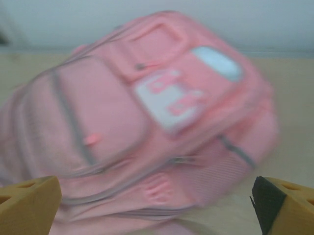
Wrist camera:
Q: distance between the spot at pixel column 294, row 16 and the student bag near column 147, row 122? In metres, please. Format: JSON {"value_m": 0.415}
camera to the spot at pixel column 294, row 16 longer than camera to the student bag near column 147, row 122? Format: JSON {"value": true}
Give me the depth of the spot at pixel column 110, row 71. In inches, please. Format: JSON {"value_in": 13.1}
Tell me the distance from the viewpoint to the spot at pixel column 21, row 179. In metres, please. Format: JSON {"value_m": 0.248}
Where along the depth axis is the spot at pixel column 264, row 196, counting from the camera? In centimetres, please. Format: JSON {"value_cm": 8.4}
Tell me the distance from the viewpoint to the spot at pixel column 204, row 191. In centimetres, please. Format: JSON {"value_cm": 24.0}
